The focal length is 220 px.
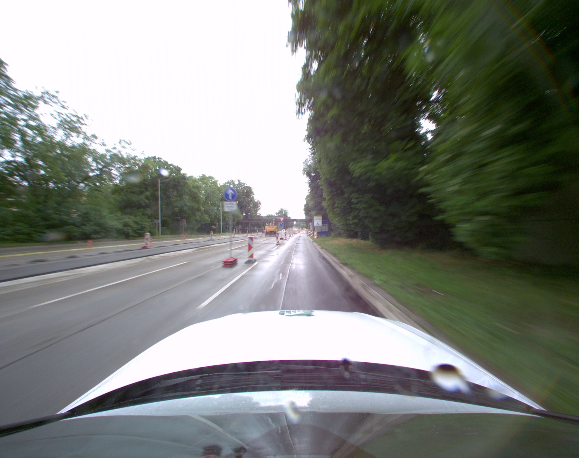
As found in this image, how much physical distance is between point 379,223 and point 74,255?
57.9 feet

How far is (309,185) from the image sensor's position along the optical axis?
2069 inches

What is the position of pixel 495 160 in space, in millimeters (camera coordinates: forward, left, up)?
(4174, -3882, 1267)

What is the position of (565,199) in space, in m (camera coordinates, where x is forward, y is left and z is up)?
(6.41, -8.06, 0.82)

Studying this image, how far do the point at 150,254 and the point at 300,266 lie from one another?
10.9 meters

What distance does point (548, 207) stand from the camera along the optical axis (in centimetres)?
670

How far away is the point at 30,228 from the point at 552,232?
3582 cm

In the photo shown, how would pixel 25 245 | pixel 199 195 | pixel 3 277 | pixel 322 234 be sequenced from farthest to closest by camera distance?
1. pixel 199 195
2. pixel 322 234
3. pixel 25 245
4. pixel 3 277

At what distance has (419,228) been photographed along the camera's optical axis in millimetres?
10168

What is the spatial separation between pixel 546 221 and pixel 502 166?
17.3 ft

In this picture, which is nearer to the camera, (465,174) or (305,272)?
(465,174)

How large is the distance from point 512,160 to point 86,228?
109 feet

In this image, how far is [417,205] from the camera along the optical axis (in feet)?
29.9

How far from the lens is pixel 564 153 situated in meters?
3.44

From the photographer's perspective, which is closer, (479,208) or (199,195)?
(479,208)

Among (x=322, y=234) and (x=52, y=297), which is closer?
(x=52, y=297)

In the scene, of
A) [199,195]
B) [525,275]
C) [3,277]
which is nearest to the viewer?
[525,275]

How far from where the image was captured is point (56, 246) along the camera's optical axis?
805 inches

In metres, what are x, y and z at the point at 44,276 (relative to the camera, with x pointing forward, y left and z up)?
(7.69, 8.83, -1.72)

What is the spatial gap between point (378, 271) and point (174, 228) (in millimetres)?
54744

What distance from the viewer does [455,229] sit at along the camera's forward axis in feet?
14.8

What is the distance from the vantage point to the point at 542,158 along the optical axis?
11.9 ft

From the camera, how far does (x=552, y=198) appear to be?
6.64 metres
